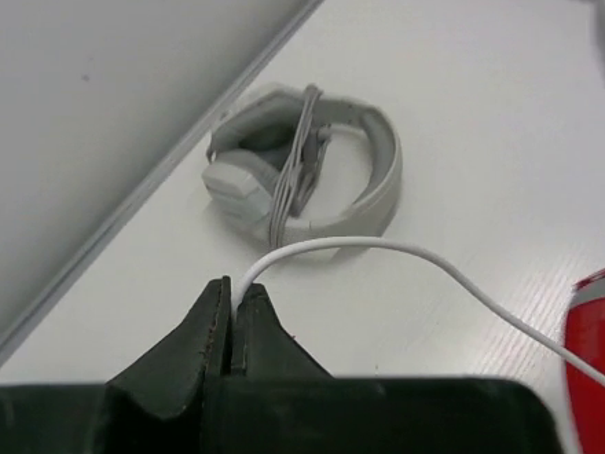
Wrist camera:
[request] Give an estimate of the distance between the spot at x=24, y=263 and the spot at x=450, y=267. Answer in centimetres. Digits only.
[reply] 48.2
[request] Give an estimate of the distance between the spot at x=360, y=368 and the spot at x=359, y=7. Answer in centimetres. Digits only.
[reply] 48.1
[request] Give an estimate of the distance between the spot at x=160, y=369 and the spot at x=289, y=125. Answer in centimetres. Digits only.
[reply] 50.5
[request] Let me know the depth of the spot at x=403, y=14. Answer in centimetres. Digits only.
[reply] 70.2
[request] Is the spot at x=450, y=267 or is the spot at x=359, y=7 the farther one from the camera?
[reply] spot at x=359, y=7
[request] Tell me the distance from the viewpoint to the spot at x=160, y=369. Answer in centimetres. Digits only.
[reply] 8.4
